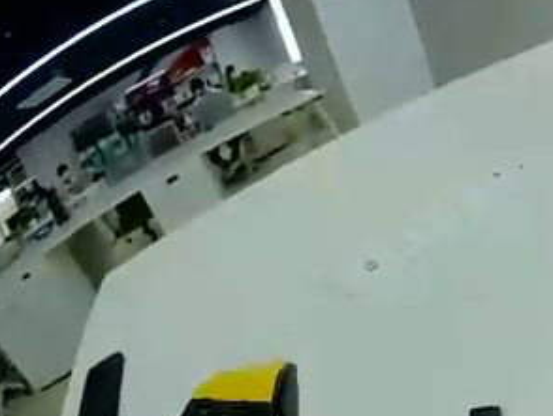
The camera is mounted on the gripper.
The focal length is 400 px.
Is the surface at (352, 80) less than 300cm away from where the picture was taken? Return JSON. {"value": true}
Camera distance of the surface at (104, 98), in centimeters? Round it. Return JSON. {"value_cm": 422}
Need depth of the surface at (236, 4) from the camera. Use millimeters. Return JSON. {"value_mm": 4097}
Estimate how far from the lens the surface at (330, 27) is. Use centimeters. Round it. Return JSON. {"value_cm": 224}
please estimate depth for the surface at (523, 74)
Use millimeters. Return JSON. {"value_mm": 754}
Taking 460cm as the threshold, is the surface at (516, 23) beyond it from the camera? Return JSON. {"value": false}
